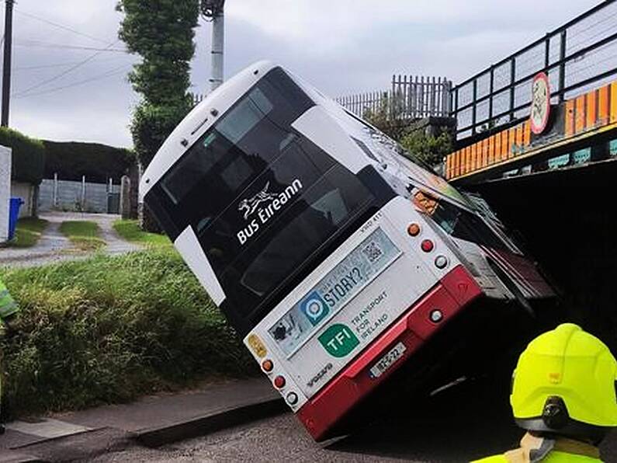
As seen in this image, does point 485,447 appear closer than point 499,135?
Yes

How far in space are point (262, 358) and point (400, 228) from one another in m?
1.83

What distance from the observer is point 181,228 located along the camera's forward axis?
8.57 m

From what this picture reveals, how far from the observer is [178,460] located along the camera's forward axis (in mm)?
7848

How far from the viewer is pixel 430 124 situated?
20797 mm

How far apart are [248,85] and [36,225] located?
25689 mm

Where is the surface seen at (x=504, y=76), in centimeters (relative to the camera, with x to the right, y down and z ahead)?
(352, -279, 1502)

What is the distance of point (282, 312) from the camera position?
8023 mm

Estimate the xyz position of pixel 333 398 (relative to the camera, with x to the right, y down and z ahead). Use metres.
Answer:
(0.23, 1.53, 7.63)

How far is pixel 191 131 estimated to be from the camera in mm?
8648

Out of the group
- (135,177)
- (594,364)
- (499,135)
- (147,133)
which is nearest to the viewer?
(594,364)

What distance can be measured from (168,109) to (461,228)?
21.9 m

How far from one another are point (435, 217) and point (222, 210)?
213 cm

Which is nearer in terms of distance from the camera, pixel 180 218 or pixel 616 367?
pixel 616 367

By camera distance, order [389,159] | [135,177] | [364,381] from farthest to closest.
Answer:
[135,177] → [389,159] → [364,381]

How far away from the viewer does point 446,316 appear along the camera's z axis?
7.29m

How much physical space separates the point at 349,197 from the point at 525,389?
19.4 ft

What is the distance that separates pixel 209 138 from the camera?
8586 millimetres

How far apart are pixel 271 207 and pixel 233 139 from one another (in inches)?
33.1

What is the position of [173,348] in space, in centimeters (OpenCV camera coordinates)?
(-178, 154, 1099)

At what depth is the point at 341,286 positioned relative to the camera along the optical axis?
25.8 feet

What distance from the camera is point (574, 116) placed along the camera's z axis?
9445mm

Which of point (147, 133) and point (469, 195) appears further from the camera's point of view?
point (147, 133)
